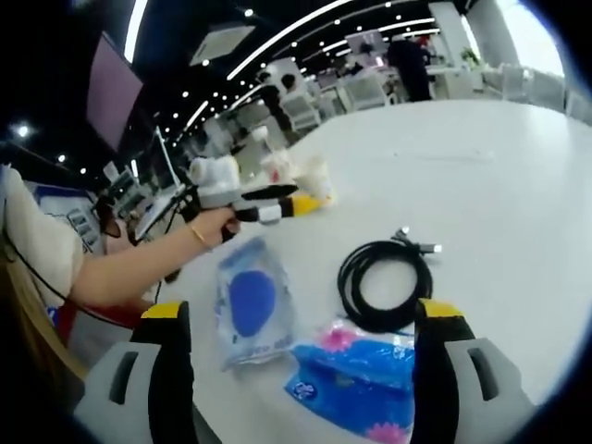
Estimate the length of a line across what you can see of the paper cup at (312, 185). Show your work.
Physical size ≈ 5.0 cm
Endpoints: (303, 190), (328, 177)
Apparent size = sqrt((328 - 303)^2 + (190 - 177)^2) = 28 px
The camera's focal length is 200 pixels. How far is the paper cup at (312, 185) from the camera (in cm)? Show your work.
Depth = focal length * physical size / apparent size = 200 * 5.0 / 28 = 35.7 cm
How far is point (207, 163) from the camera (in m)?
0.24
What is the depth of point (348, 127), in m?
0.75
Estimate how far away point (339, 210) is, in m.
0.34
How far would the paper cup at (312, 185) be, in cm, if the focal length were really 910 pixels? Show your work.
Depth = focal length * physical size / apparent size = 910 * 5.0 / 28 = 162.5 cm
